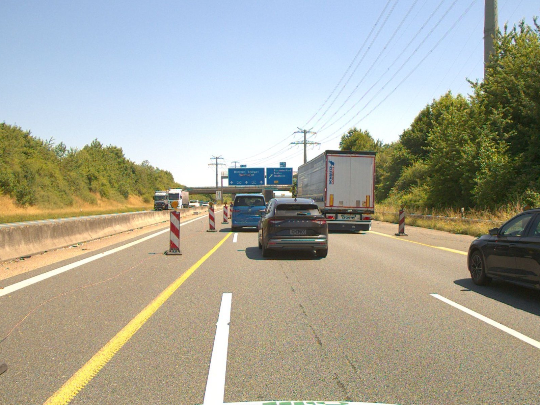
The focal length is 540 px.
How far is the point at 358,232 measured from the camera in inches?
1107

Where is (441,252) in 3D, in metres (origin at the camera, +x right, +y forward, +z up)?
(5.51, 17.41, -1.52)

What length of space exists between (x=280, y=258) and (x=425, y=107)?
53.7m

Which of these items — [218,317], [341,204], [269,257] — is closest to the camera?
[218,317]

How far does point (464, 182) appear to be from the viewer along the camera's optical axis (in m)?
36.5

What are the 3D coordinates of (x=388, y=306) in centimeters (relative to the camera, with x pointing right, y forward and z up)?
(179, 821, -149)

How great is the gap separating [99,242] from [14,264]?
24.4 ft

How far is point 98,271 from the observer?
1191cm

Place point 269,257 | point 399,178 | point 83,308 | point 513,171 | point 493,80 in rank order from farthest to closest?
1. point 399,178
2. point 493,80
3. point 513,171
4. point 269,257
5. point 83,308

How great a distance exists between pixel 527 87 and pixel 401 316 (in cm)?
3459

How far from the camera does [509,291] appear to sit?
9.38m

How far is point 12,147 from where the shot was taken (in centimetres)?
7384

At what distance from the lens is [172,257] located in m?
15.0

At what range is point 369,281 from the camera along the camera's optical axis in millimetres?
10658

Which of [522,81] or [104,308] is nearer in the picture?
[104,308]

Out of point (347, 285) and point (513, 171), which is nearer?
point (347, 285)

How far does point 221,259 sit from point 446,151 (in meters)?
34.7

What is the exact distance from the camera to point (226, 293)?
904cm

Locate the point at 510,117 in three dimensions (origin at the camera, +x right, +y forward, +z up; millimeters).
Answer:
(17007, 38304, 5706)

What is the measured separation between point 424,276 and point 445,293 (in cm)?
200

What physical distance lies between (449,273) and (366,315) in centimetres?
537

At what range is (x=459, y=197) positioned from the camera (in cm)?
4086
